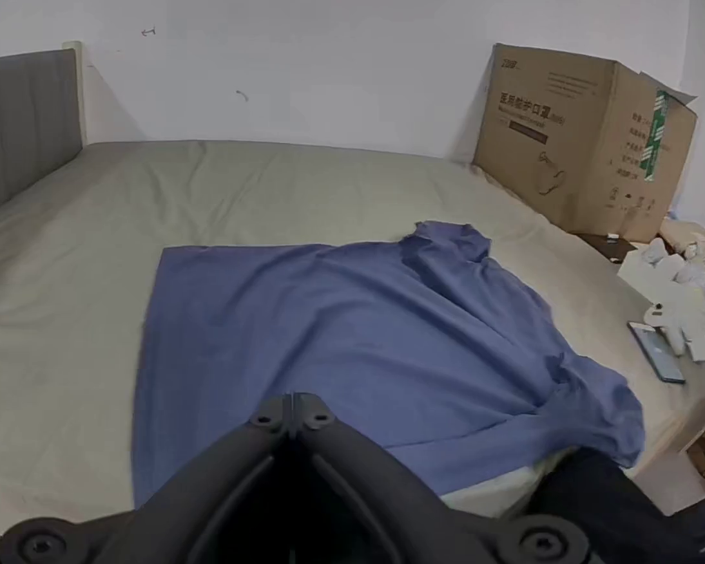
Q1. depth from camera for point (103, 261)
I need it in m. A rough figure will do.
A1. 0.48

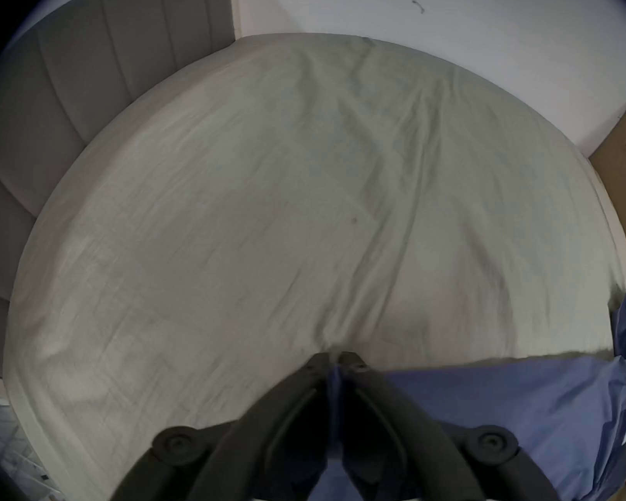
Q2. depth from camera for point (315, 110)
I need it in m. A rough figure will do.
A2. 0.20

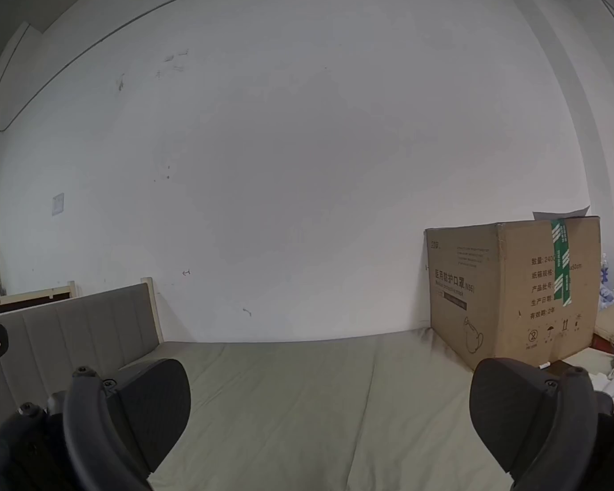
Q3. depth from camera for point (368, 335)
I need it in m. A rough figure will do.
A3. 1.16

